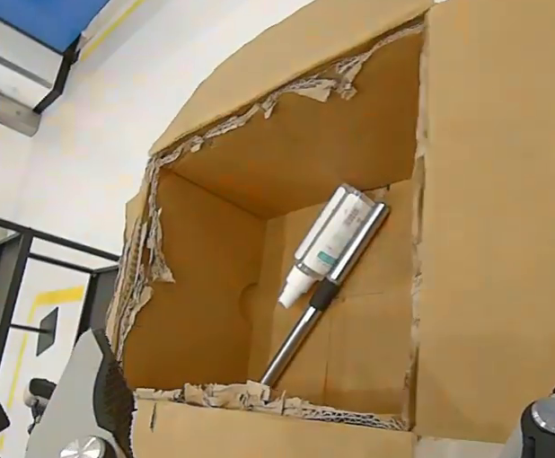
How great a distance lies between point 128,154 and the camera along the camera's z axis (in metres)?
2.775

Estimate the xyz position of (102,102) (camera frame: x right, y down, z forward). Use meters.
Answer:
(-1.249, -0.875, 3.445)

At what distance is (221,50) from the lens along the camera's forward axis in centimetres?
235.4

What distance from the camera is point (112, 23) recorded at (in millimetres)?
3983

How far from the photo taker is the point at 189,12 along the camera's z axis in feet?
9.331

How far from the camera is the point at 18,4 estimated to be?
13.247 ft

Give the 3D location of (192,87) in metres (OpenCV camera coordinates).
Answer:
(-0.448, -0.714, 2.439)

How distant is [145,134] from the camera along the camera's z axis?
8.842ft

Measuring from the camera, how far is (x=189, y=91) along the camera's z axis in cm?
245.8

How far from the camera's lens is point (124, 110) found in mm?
3071

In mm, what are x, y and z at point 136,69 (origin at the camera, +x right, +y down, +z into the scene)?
(-924, -1020, 3150)

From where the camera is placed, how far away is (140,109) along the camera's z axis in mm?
2877
